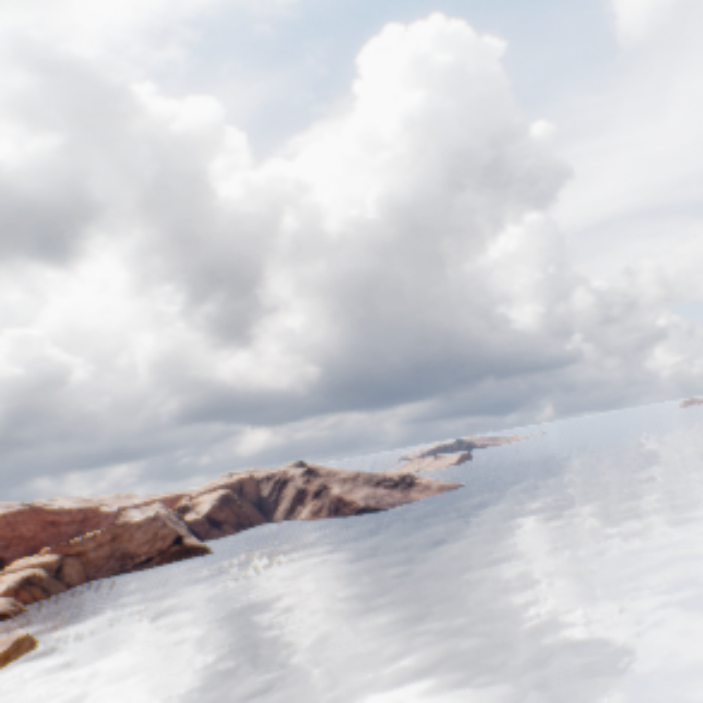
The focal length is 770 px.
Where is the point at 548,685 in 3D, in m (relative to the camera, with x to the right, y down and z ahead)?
(9.71, 16.30, 35.63)

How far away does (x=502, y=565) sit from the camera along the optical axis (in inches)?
2597

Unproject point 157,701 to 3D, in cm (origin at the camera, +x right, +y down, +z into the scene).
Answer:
(-1097, 2111, 4782)

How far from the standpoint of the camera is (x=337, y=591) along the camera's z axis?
6992 cm

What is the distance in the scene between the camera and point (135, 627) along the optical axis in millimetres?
73169

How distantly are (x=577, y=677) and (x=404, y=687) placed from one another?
938 cm

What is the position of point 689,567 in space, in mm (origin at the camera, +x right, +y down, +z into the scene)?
(24426, 15732, 51294)

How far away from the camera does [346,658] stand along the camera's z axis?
48.0 meters

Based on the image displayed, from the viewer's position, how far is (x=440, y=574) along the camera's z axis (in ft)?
222

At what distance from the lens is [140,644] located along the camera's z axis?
65.3 m

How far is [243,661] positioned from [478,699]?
21.7 metres

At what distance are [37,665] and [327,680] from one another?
3204 cm

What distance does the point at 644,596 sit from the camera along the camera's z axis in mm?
46605

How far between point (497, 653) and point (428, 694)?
582 cm

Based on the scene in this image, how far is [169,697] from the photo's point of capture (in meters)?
48.2

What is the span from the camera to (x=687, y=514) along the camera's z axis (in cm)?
7113
